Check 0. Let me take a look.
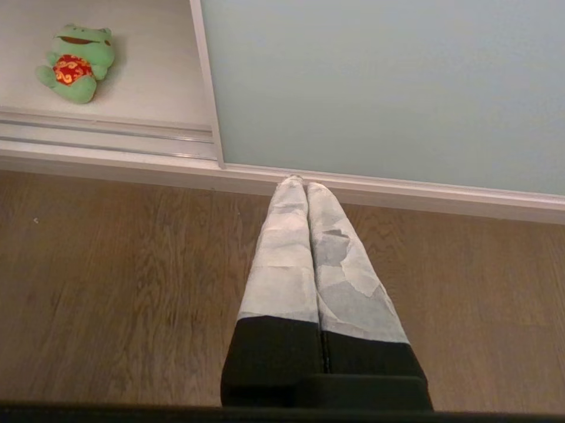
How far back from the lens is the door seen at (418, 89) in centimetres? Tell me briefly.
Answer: Around 51.5 cm.
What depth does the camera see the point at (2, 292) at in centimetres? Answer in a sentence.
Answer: It's 65.0 cm away.
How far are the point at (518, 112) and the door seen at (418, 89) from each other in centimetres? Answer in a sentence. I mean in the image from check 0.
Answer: My estimate is 15.4 cm.
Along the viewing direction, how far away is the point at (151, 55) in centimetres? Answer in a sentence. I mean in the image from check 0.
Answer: That's 81.3 cm.
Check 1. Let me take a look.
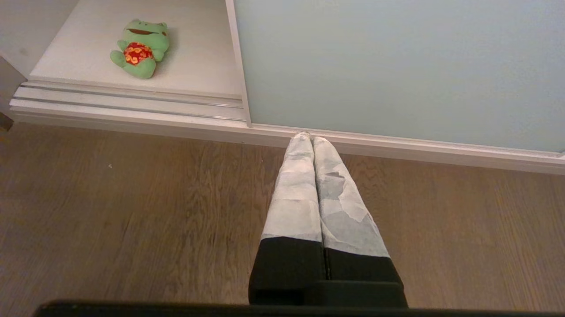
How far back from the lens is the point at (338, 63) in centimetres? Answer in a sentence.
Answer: It's about 51.2 cm away.
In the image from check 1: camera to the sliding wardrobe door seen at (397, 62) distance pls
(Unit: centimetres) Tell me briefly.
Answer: Looks like 49.6 cm.
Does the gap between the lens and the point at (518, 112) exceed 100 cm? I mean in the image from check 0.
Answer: No
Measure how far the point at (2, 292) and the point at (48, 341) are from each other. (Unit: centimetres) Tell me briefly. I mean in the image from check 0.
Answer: Roughly 13.1 cm in a straight line.
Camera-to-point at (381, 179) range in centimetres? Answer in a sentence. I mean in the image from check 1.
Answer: Its depth is about 74.8 cm.
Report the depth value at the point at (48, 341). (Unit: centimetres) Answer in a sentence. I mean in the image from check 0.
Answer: The camera is 62.2 cm from the point at (48, 341).
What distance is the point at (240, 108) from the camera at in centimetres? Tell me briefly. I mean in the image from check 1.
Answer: Depth: 74.4 cm.
